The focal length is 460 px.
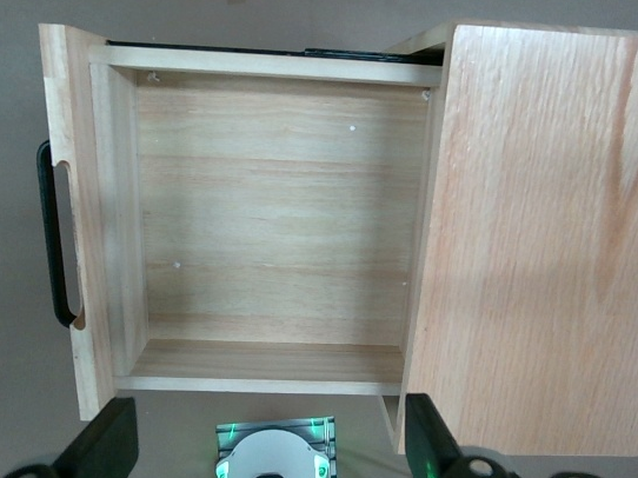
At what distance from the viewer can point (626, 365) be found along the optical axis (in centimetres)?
37.5

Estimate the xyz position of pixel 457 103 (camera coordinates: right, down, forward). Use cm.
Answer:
(9.0, -8.9, 29.9)

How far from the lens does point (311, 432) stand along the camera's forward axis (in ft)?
2.510

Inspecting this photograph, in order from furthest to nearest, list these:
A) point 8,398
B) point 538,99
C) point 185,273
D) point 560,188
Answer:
point 8,398, point 185,273, point 560,188, point 538,99

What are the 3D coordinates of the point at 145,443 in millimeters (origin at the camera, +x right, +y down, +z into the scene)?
(-289, 340, 748)

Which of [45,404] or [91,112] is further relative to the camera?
[45,404]

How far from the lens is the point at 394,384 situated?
422 millimetres

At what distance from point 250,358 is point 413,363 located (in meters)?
0.166

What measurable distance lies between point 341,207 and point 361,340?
0.146 meters

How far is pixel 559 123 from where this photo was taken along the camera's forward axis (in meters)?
0.309

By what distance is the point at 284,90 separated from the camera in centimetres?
39.7

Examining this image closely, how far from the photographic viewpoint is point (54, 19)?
1.817 feet

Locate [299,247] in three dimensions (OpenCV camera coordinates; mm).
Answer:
(-19, 8, 444)

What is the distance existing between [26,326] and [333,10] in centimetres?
63.4

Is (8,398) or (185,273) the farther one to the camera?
(8,398)

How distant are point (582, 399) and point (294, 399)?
46.2 centimetres

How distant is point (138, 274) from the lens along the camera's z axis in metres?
0.420

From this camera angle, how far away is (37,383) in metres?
0.701

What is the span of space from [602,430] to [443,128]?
294 mm

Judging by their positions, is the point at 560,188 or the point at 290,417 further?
the point at 290,417

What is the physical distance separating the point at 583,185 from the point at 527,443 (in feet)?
0.716

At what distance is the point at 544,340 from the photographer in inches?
14.15

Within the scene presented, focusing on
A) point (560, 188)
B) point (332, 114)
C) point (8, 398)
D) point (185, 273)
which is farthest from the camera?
point (8, 398)
